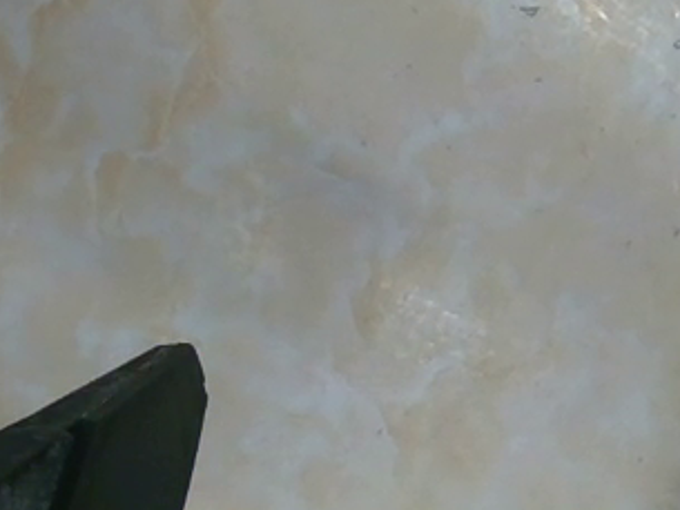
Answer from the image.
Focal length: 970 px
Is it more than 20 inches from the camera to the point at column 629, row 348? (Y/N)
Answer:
N
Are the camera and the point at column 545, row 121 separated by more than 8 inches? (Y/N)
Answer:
Y
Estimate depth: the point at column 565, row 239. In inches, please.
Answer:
~10.2 inches
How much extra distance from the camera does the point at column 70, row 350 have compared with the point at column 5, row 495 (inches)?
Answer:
~5.7 inches
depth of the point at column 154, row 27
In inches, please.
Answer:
~9.2 inches
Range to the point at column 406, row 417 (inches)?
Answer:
~10.1 inches
